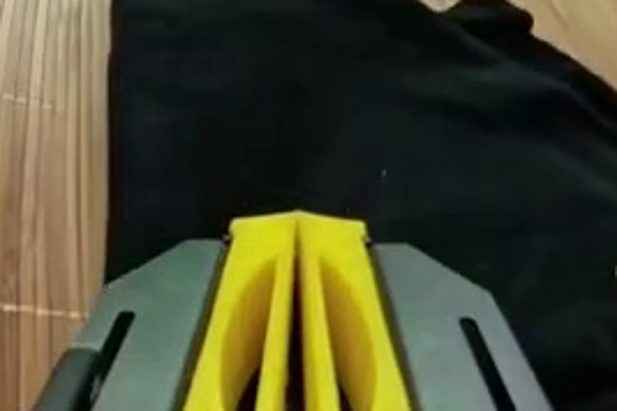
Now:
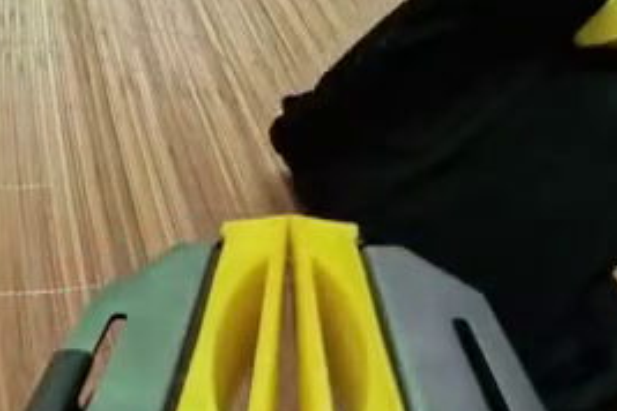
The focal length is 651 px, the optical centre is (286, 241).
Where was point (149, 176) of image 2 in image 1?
hidden
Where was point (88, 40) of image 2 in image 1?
out of view
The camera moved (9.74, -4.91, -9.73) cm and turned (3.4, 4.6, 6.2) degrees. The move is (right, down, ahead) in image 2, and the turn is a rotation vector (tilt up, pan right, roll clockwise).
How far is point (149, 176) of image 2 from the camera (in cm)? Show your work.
Match in image 1: hidden, so can't triangulate
Depth by eye ≈ 45.3 cm
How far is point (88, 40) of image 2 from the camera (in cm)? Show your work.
Match in image 1: out of view, so can't triangulate
Depth by eye ≈ 52.5 cm
